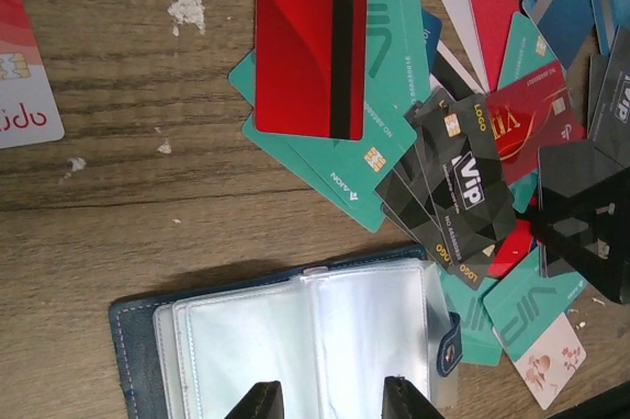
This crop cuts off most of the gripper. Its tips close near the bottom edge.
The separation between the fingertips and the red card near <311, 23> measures 0.173 m.
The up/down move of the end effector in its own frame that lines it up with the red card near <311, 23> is 0.083 m up.
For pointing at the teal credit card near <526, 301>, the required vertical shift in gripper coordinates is down.
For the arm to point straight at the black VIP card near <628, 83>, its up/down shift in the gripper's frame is 0.051 m up.
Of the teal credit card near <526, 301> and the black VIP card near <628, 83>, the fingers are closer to the teal credit card.
